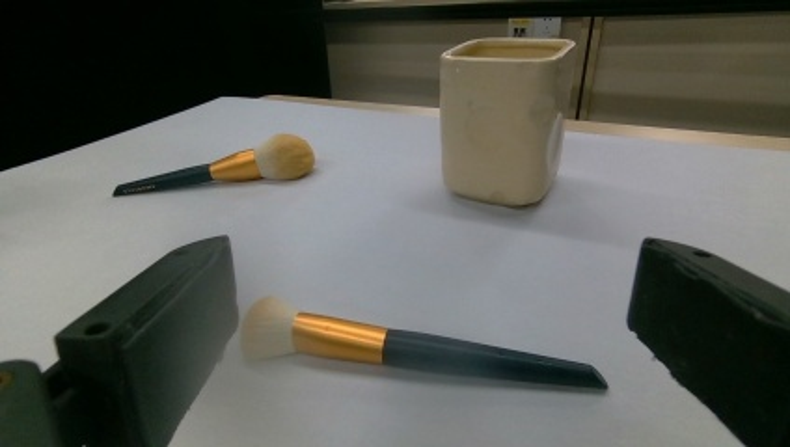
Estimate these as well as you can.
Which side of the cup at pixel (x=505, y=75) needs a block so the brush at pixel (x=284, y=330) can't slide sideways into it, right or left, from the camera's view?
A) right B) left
B

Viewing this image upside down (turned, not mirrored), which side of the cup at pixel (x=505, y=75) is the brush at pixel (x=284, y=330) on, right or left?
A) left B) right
B

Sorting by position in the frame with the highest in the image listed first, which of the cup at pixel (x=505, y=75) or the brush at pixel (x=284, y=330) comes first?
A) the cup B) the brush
A

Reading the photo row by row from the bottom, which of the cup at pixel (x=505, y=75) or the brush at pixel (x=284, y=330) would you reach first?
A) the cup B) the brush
B

